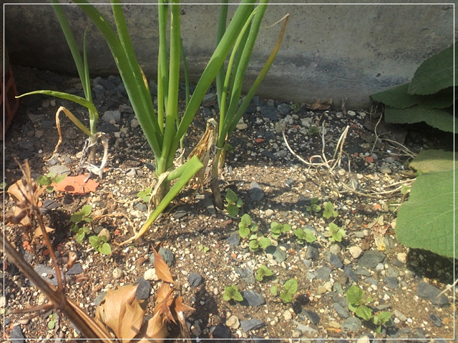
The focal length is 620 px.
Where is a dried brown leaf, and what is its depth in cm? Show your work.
Position in the image: (162, 268)
Endpoints: (153, 248), (170, 283)
Apparent size = sqrt((170 - 153)^2 + (283 - 248)^2) = 39 px
Real size ≈ 3.9 cm
Distance = focal length * real size / apparent size = 620 * 3.9 / 39 = 62.0 cm
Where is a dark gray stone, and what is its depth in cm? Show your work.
Position in the image: (371, 259)
Endpoints: (358, 263), (384, 254)
Apparent size = sqrt((384 - 358)^2 + (263 - 254)^2) = 28 px
Real size ≈ 3.0 cm
Distance = focal length * real size / apparent size = 620 * 3.0 / 28 = 66.4 cm
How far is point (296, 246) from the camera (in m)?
0.673
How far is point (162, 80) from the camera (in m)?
0.617
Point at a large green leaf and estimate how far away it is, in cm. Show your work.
Position in the image: (429, 214)
Endpoints: (425, 249), (435, 171)
Apparent size = sqrt((435 - 425)^2 + (249 - 171)^2) = 79 px
Real size ≈ 7.9 cm
Distance = focal length * real size / apparent size = 620 * 7.9 / 79 = 62.0 cm
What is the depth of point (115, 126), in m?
0.773
